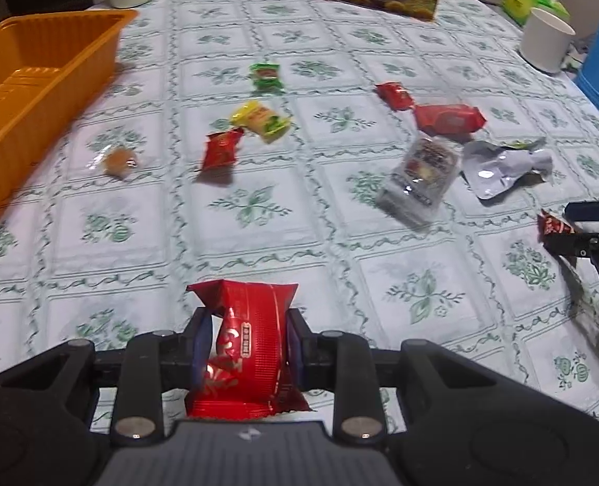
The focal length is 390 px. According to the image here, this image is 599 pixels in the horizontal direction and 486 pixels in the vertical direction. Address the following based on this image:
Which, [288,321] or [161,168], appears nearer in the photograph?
[288,321]

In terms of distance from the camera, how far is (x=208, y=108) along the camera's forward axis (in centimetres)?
32.3

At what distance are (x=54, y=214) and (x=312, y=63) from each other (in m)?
0.300

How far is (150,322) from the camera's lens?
210mm

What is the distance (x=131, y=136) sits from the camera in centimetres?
29.6

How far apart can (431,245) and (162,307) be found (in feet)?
0.603

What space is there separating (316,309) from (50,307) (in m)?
0.166

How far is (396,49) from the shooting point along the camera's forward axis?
1.427 ft

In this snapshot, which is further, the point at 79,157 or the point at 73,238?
the point at 79,157

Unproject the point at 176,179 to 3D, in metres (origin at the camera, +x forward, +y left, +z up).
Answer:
(0.274, 0.090, 0.047)

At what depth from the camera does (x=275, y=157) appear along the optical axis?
0.971 ft

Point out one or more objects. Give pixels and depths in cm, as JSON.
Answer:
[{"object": "bright red snack packet", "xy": [254, 319], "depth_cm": 13.8}, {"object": "orange tray", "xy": [67, 17], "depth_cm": 31.4}, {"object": "brown candy", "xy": [119, 162], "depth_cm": 26.5}]

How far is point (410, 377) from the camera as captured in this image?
0.085 m

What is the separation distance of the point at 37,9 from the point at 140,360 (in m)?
3.341

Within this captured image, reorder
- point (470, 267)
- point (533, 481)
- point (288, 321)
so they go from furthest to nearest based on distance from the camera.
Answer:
point (470, 267) > point (288, 321) > point (533, 481)

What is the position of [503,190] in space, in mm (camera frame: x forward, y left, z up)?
(291, -173, 41)

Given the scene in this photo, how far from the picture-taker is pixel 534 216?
29.4cm

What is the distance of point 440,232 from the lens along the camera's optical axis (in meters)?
0.272
